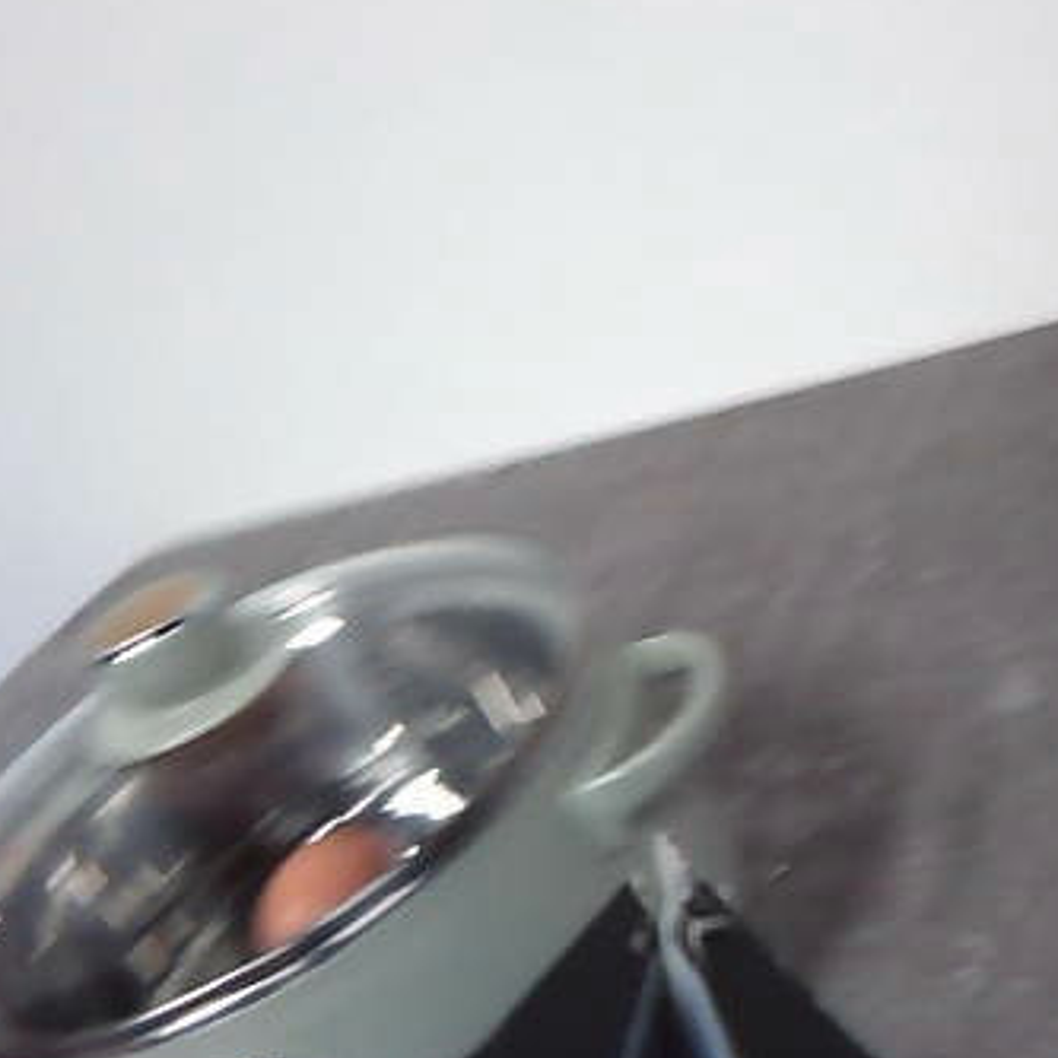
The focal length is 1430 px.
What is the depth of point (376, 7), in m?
0.813
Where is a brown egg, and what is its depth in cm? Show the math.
Location: (347, 856)
Opposite edges: (251, 927), (376, 833)
Size in pixels = sqrt((376 - 251)^2 + (927 - 833)^2) = 156 px
Real size: about 5.0 cm
Depth = focal length * real size / size in pixels = 1430 * 5.0 / 156 = 45.8 cm
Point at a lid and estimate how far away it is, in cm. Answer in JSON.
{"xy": [214, 894], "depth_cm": 49.6}
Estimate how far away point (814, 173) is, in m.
0.796
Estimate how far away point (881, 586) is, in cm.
64.4
